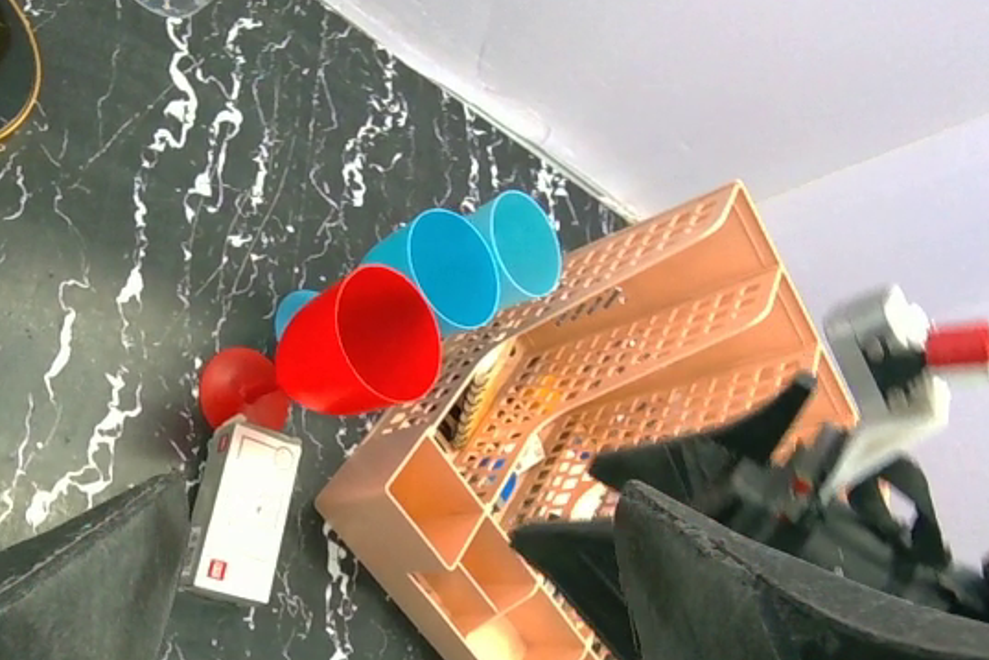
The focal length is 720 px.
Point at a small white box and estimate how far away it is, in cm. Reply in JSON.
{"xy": [249, 469], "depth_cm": 48.8}
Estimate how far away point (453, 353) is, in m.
0.650
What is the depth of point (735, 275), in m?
0.600
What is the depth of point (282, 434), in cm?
51.6
